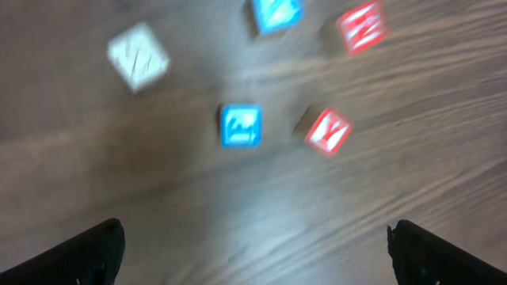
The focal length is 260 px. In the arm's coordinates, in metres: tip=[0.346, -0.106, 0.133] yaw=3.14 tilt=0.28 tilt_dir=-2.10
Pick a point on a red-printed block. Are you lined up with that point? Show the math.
Red-printed block: at (331, 127)
Spot straight below the gripper: (231, 147)
Error right in the picture ~ 0.080 m
Error up in the picture ~ 0.021 m
Picture right, in the arm's axes = (cos(yaw), sin(yaw)) = (cos(3.14), sin(3.14)) = (-1.000, 0.002)
Picture up, in the arm's axes = (-sin(yaw), cos(yaw)) = (-0.002, -1.000)
Move = error right * picture right + error up * picture up = 0.080 * (-1.000, 0.002) + 0.021 * (-0.002, -1.000) = (-0.080, -0.021) m
New position = tip + move = (0.346, -0.106) + (-0.080, -0.021) = (0.266, -0.127) m
Distance to move = sqrt((-0.080)**2 + (-0.021)**2) = 0.083 m
Lined up (within 0.02 m)? 0.083 >= 0.02, so no
